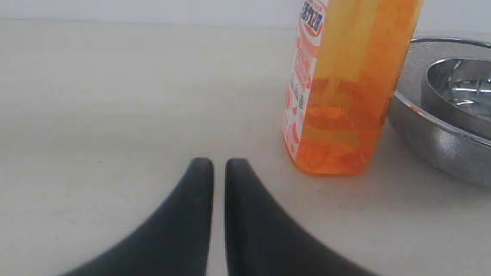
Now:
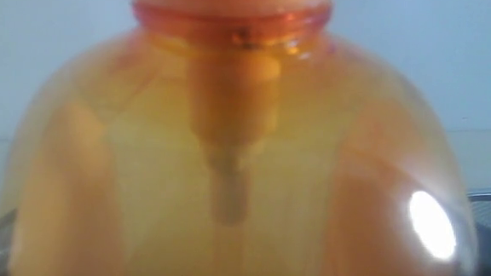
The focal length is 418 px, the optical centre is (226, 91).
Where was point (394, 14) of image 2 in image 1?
out of view
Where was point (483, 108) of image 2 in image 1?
[453, 12]
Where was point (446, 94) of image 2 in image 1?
[430, 1]
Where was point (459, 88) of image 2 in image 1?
out of view
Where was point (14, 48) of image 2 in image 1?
out of view
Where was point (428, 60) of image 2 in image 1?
out of view
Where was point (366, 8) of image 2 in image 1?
out of view
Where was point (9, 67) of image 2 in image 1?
out of view
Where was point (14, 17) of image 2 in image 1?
out of view
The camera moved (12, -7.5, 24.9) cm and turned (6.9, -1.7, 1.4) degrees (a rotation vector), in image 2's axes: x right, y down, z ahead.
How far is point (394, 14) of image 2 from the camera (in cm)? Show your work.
Match in image 1: out of view, so can't triangulate
Depth by eye ≈ 39.5 cm
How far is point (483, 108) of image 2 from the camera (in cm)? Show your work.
Match in image 1: (453, 12)
Lens distortion: small
Without the rotation = (453, 12) rotated by (-6.9, 1.7, -1.4) degrees = (464, 57)
Disparity in y = 57 - 108 = -51 px
Pixels from centre = 57 - 91 = -34 px
Depth = (focal length * move down - pixels from centre * move ahead) / disparity = (418 * (-7.5) - (-34) * 24.9) / (-51) = (-3135 - (-846.6)) / (-51) = -2288.4 / (-51) = 44.9 cm
